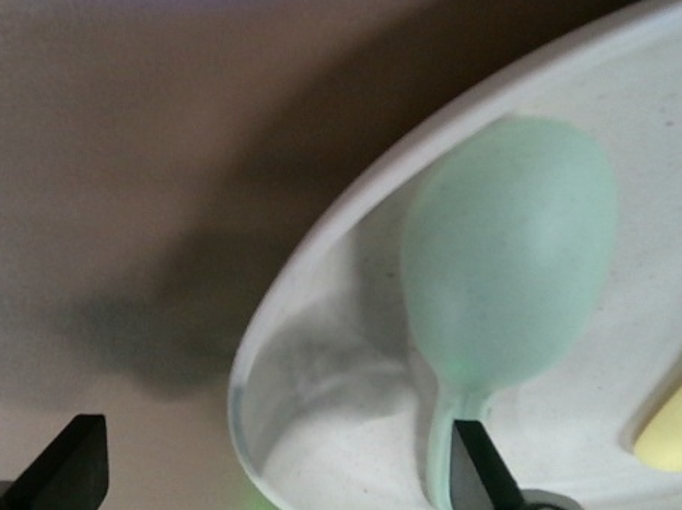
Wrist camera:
**Question:** Could you estimate how far point column 70, row 179 is from the camera? (Unit: millimetres) Just the number.
**Answer:** 109

**Question:** Range to point column 196, row 203? (Unit: millimetres) Just the number.
**Answer:** 115

**Question:** between point column 154, row 489 and point column 127, row 388 which is further from camera
**Answer:** point column 154, row 489

**Question:** Which has the larger depth value, point column 369, row 124 or point column 386, row 477?
**Answer:** point column 386, row 477

**Question:** How far away does point column 42, row 497 sit from the point where this was shot? (Unit: millimetres) Just the number.
**Answer:** 117

**Question:** From point column 196, row 203, how far is point column 369, row 124? (Unit: millimetres) Just the number.
**Answer:** 38

**Question:** Find the distance between point column 127, row 388 and point column 42, row 497. (Unit: millimetres) Just the number.
**Answer:** 42

